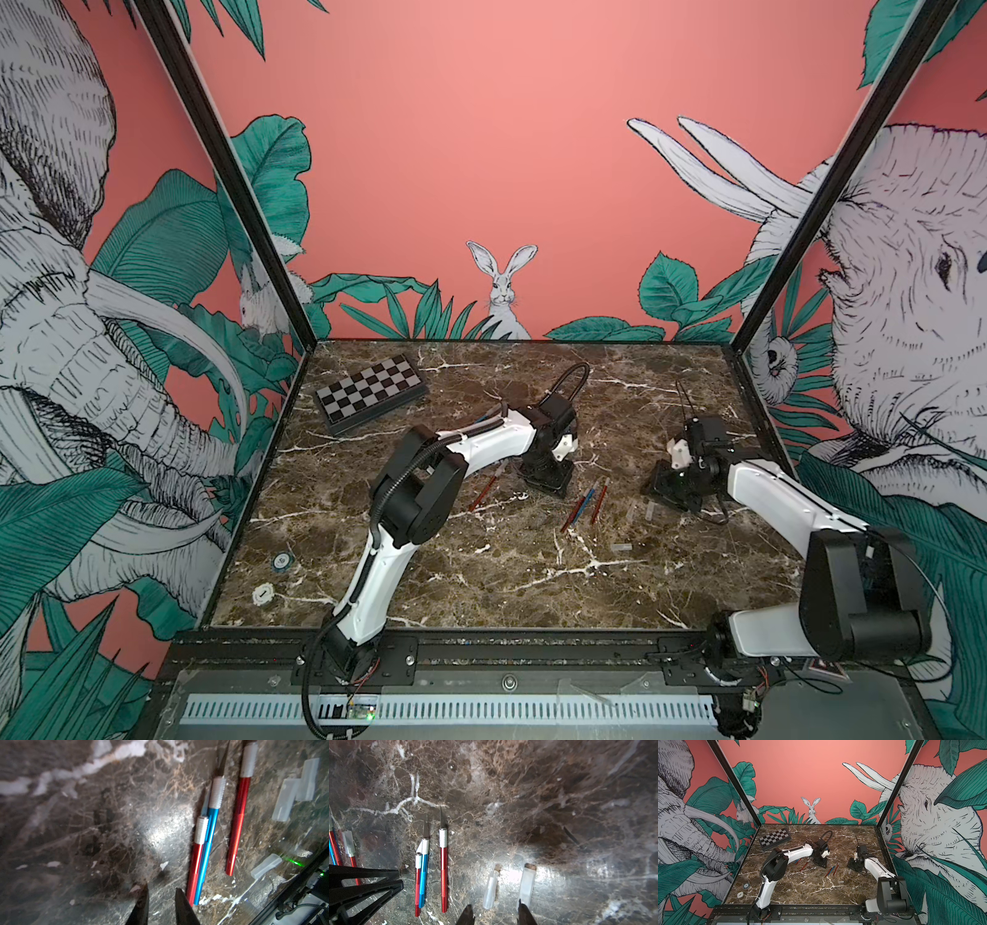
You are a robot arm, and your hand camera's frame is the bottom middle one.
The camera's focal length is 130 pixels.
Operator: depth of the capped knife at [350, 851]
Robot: 24.9 centimetres
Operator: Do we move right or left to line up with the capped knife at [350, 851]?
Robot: left
